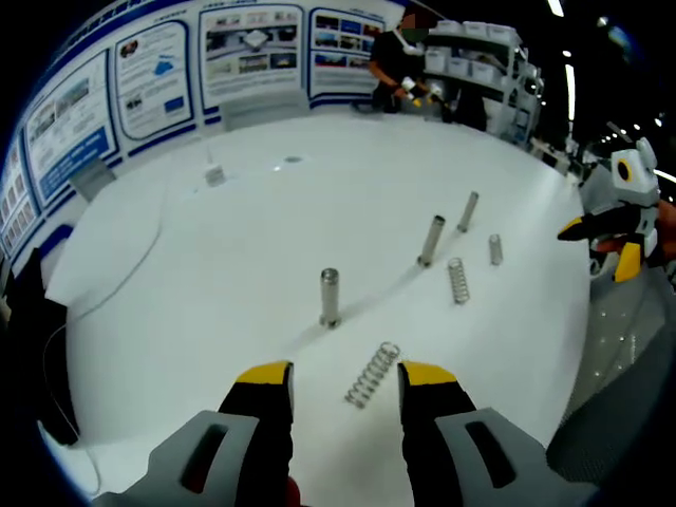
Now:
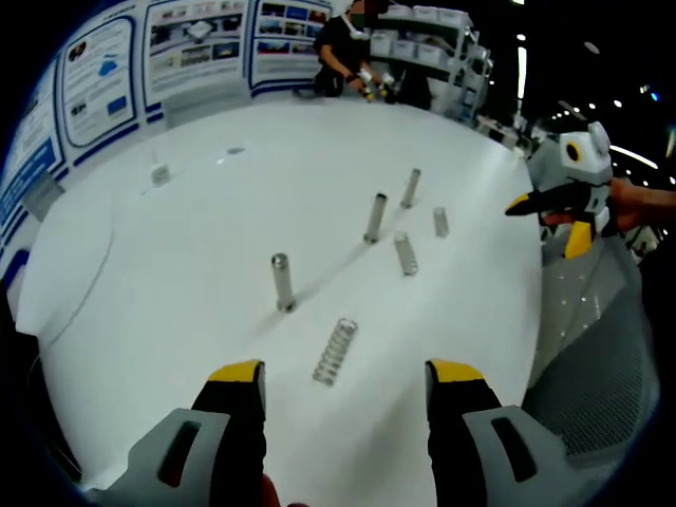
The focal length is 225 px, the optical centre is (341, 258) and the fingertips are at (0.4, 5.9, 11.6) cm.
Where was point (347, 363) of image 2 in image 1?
[382, 388]
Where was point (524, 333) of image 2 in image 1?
[561, 371]
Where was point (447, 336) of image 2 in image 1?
[487, 369]
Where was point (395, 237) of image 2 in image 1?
[449, 262]
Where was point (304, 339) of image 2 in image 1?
[343, 358]
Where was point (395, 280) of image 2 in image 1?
[445, 307]
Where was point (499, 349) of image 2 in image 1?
[534, 387]
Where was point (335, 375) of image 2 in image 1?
[368, 399]
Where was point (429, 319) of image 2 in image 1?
[473, 351]
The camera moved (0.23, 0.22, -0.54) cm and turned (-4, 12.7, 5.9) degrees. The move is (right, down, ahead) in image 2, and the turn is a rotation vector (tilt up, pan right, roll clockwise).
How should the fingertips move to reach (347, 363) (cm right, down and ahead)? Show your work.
In image 1: (382, 388)
Lens distortion: too large to triangulate
Estimated depth ≈ 15.6 cm
Right of the camera ≈ 0.4 cm
Down from the camera ≈ 7.9 cm
Offset = (right, down, depth) - fingertips = (0.4, 7.9, 15.6) - (0.4, 5.9, 11.6) = (0.0, 2.0, 4.0) cm
Is that point where the fingertips would close? no
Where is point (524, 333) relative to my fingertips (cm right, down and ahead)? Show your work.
In image 1: (561, 371)
Lens distortion: too large to triangulate
Estimated depth ≈ 18.4 cm
Right of the camera ≈ 21.0 cm
Down from the camera ≈ 8.6 cm
Offset = (right, down, depth) - fingertips = (21.0, 8.6, 18.4) - (0.4, 5.9, 11.6) = (20.6, 2.7, 6.8) cm
Is that point where the fingertips would close? no
